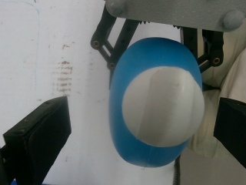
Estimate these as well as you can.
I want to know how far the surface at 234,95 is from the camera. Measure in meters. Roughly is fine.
around 0.39 meters
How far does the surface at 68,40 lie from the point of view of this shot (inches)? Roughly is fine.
around 14 inches
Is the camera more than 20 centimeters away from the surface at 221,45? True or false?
false
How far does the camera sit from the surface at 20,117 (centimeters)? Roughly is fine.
around 36 centimeters
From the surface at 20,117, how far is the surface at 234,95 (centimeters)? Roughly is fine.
around 49 centimeters
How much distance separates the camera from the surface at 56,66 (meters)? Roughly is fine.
around 0.35 meters
